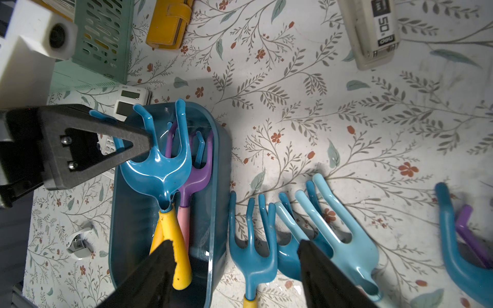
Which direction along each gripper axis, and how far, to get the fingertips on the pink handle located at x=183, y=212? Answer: 7.9 cm to the left, then 9.3 cm down, then 11.9 cm forward
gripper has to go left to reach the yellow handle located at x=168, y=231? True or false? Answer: true
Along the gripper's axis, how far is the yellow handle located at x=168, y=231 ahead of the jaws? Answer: 7.5 cm
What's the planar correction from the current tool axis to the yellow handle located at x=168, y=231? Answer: 8.2 cm to the left, then 7.7 cm down
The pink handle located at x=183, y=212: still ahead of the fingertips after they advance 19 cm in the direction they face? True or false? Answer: false
